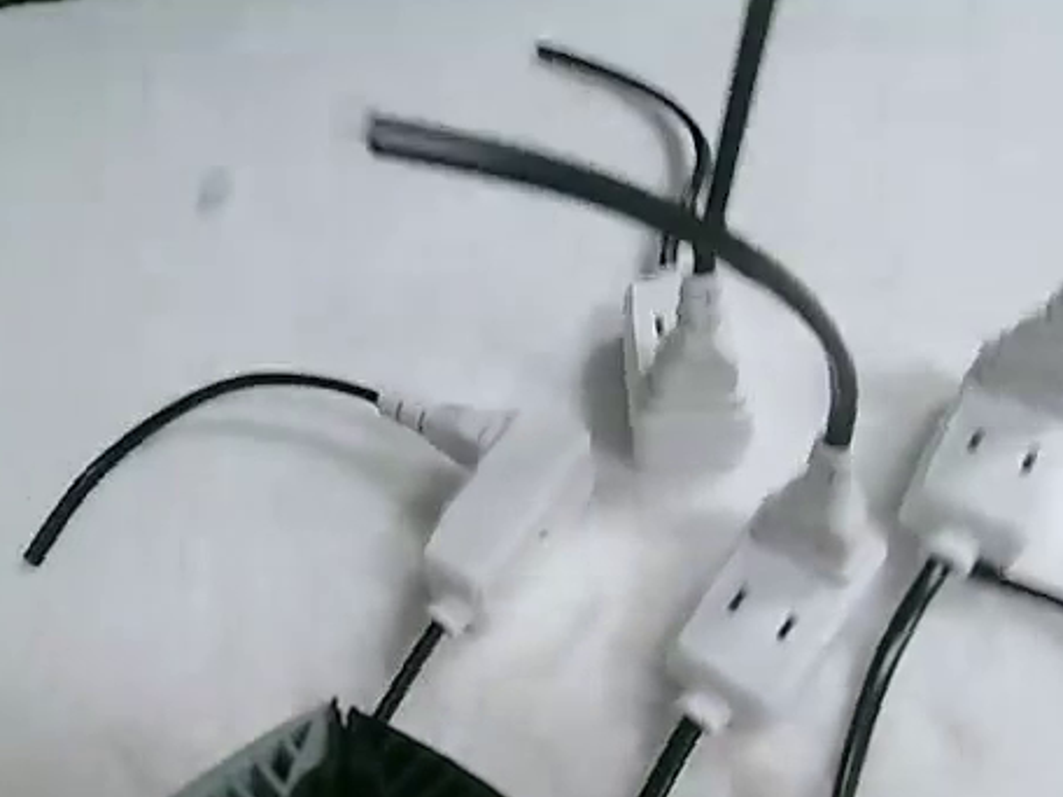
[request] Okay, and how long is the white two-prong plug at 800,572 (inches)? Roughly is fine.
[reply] 2 inches
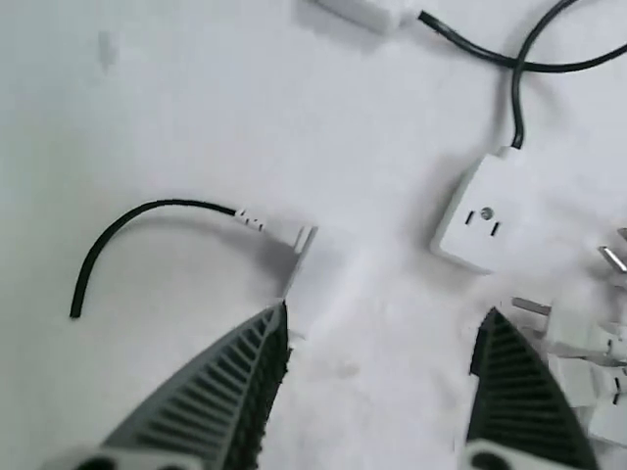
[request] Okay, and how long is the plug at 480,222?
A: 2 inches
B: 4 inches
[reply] A: 2 inches
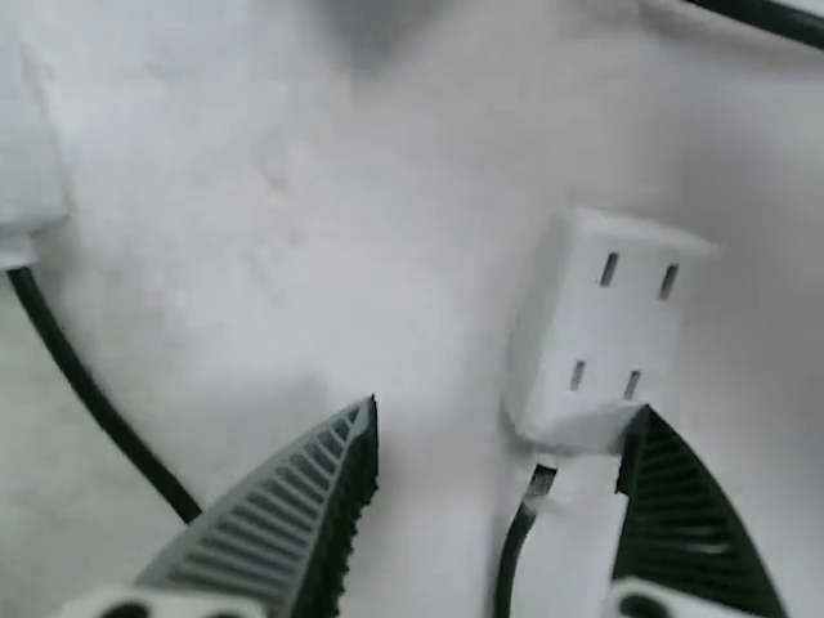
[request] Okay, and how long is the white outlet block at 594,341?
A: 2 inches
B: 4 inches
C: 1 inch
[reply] A: 2 inches
